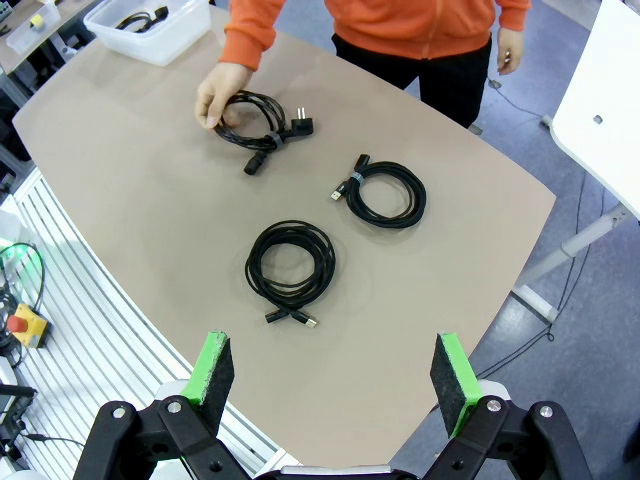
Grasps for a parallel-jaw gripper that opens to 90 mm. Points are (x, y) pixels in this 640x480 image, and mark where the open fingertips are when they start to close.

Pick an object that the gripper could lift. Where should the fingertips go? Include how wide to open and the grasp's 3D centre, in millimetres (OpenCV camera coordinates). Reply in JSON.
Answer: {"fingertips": [[298, 275], [336, 288]], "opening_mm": 57, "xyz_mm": [-5, 48, 515]}

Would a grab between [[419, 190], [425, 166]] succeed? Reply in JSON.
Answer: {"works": false, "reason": "finger_hits_object"}

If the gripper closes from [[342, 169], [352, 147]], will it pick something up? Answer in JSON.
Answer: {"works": false, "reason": "misses"}

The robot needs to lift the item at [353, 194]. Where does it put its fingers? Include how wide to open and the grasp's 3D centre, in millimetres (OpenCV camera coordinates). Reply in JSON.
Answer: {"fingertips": [[372, 237], [383, 209]], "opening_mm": 50, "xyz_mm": [86, -37, 541]}

